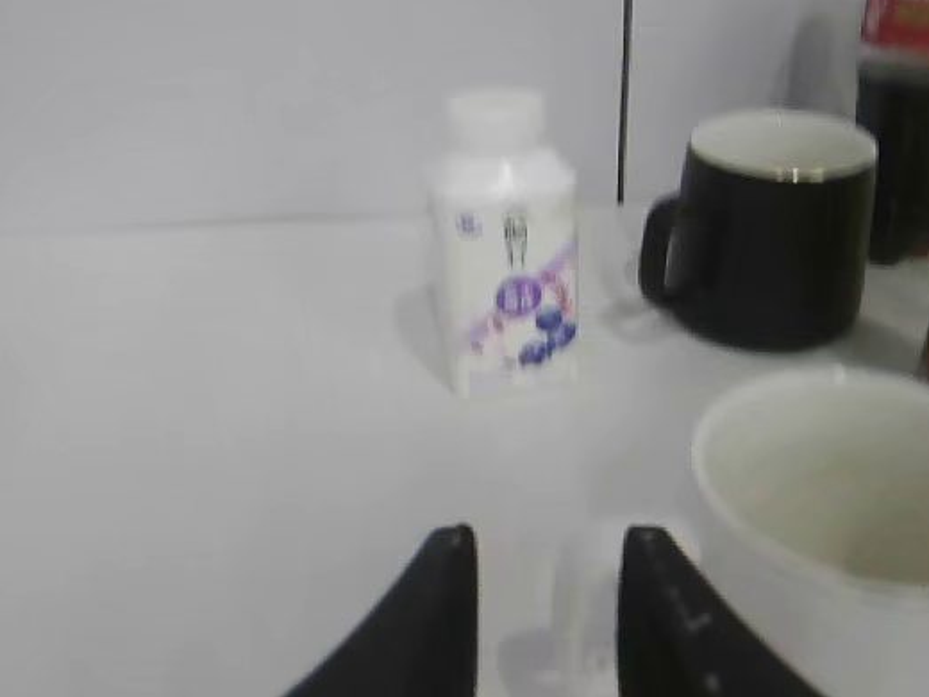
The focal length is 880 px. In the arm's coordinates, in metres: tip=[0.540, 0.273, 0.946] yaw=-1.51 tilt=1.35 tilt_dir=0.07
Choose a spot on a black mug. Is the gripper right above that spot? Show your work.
Black mug: at (754, 254)
Spot straight below the gripper: below the picture
Offset right in the picture ≈ 0.091 m
Offset up in the picture ≈ 0.252 m
Picture right, in the arm's axes = (cos(yaw), sin(yaw)) = (cos(-1.51), sin(-1.51)) = (0.061, -0.998)
Picture up, in the arm's axes = (-sin(yaw), cos(yaw)) = (0.998, 0.061)
Move = offset right * picture right + offset up * picture up = 0.091 * (0.061, -0.998) + 0.252 * (0.998, 0.061) = (0.257, -0.075) m
New position = tip + move = (0.540, 0.273) + (0.257, -0.075) = (0.797, 0.198) m
Distance to move = sqrt(0.257^2 + (-0.075)^2) = 0.268 m
Lined up (within 0.02 m)? 0.268 >= 0.02, so no
